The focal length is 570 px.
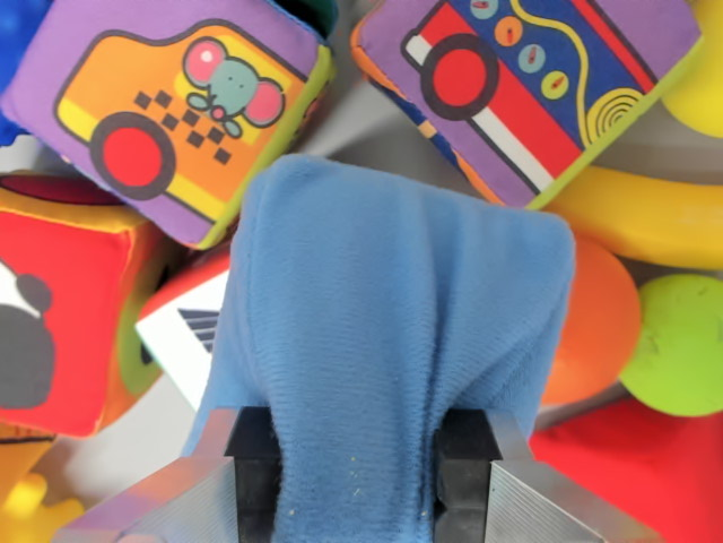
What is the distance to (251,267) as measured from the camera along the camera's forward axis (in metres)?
0.110

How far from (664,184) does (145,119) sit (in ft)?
0.634

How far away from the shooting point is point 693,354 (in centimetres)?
22.7

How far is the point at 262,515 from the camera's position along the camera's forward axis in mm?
98

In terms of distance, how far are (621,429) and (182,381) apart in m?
0.196

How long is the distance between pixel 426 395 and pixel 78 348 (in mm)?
144

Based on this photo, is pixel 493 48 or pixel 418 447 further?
pixel 493 48

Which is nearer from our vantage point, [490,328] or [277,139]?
[490,328]

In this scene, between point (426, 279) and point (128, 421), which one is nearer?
point (426, 279)

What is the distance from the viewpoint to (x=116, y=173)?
17.8cm

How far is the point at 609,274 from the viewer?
8.59 inches

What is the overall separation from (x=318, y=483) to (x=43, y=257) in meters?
0.139

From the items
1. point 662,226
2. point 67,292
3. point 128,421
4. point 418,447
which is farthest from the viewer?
point 128,421

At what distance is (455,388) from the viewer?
0.348 ft

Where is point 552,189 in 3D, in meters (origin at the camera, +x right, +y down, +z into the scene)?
(0.059, -0.027, 0.183)

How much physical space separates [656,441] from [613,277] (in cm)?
8.7

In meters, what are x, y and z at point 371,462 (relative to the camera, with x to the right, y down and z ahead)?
(0.000, 0.033, 0.099)

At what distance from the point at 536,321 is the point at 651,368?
0.149m

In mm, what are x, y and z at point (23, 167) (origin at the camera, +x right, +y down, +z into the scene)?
(-152, -46, 254)

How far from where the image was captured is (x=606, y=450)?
0.855ft

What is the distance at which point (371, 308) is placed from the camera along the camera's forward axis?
0.351 ft

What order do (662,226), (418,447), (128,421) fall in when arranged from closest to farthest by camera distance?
(418,447)
(662,226)
(128,421)

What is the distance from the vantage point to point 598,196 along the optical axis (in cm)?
22.5
